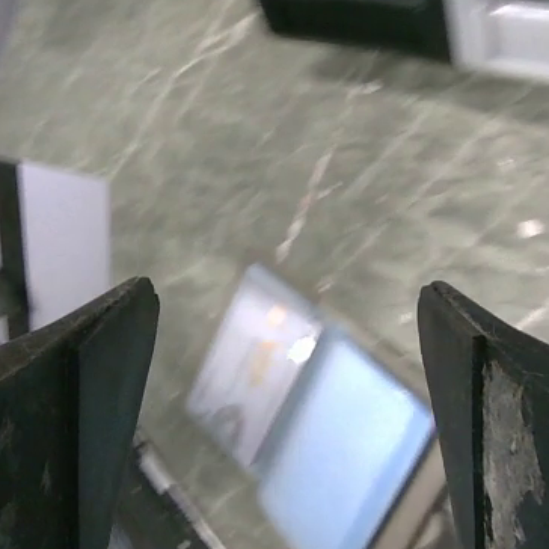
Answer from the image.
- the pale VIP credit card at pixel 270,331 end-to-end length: 3.7 in
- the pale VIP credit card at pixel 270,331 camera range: 12.2 in
